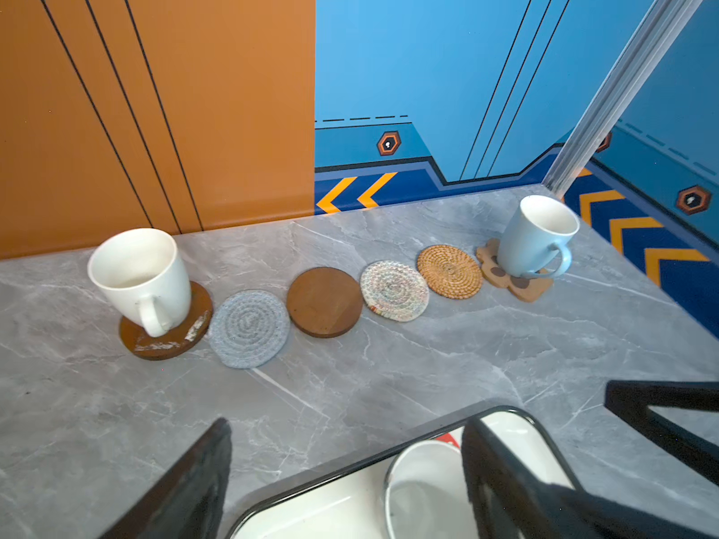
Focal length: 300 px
**Question:** how wide would u say the brown coaster @ (324, 296) is
**Answer:** 108 millimetres

**Question:** What distance separates the white cup @ (543, 227) from the camera?
**Answer:** 459 millimetres

**Question:** Which is the more distant of the brown coaster @ (324, 296) and the hexagon badge @ (692, 201)?
**Answer:** the hexagon badge

